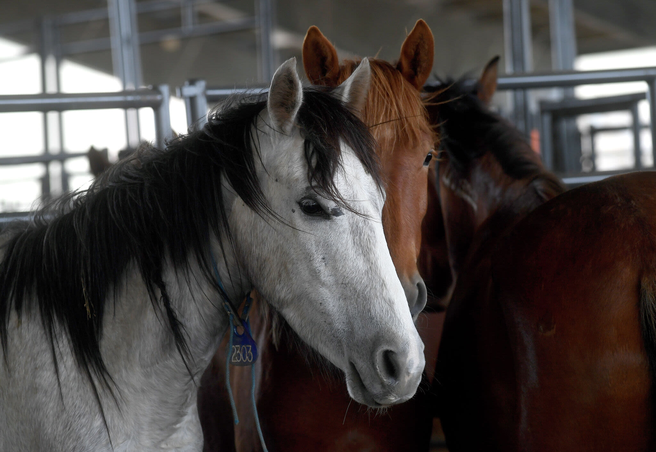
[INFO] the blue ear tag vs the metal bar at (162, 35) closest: blue ear tag
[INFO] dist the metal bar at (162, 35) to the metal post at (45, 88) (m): 0.89
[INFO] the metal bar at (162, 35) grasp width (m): 0.05
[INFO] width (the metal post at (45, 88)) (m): 0.06
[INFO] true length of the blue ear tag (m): 0.08
